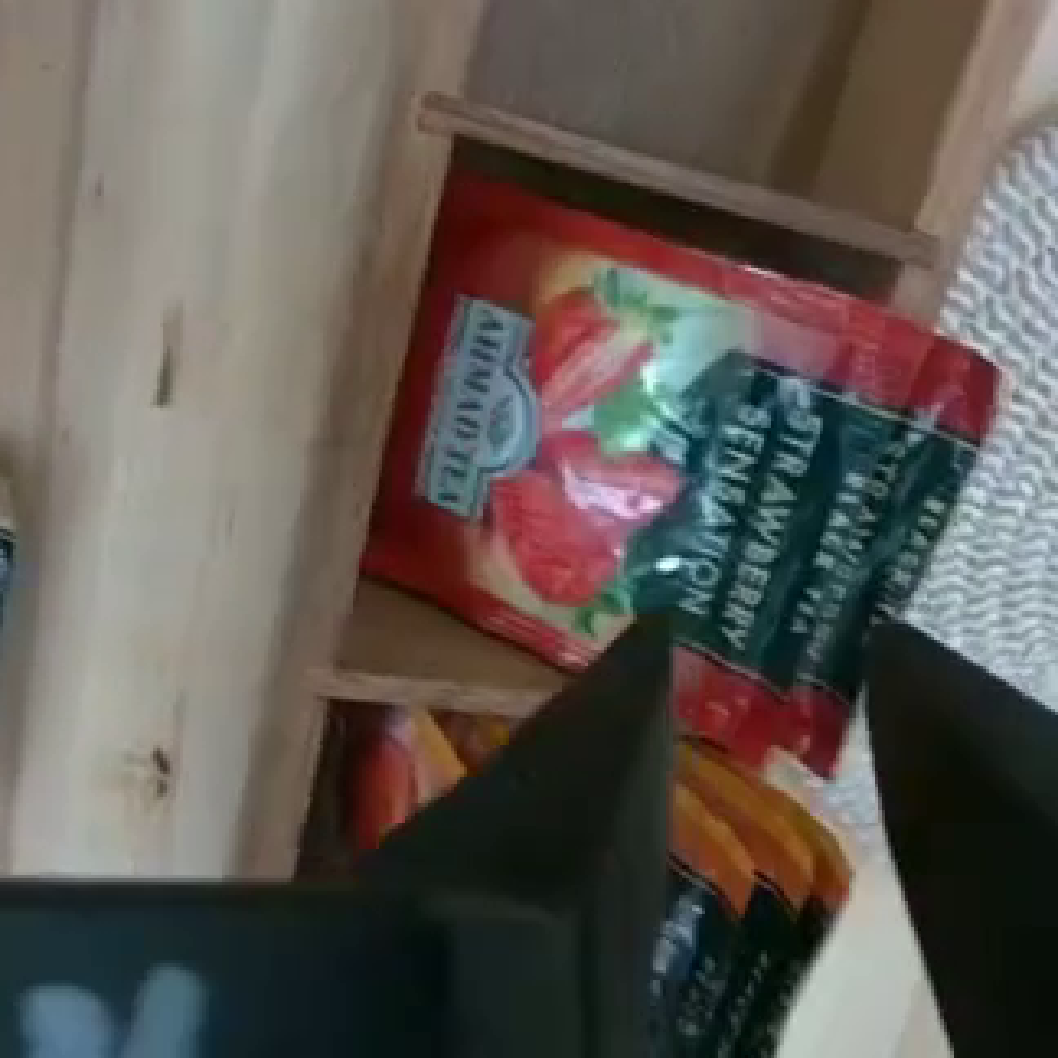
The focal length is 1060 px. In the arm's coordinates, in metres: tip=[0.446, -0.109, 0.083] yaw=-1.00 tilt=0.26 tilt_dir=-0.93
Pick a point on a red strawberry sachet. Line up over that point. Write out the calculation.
Red strawberry sachet: at (684, 448)
Where the gripper would land: (664, 507)
Gap right in the image: about 0.003 m
Gap up in the image: about 0.009 m
Image right, in the arm's axes = (cos(yaw), sin(yaw)) = (cos(-1.00), sin(-1.00)) = (0.540, -0.841)
Image up, in the arm's axes = (-sin(yaw), cos(yaw)) = (0.841, 0.540)
Move = gap right * image right + gap up * image up = 0.003 * (0.540, -0.841) + 0.009 * (0.841, 0.540) = (0.009, 0.002) m
New position = tip + move = (0.446, -0.109) + (0.009, 0.002) = (0.455, -0.107) m
Length of the move = sqrt(0.009^2 + 0.002^2) = 0.009 m
Already lined up (within 0.02 m)? 0.009 < 0.02, so yes
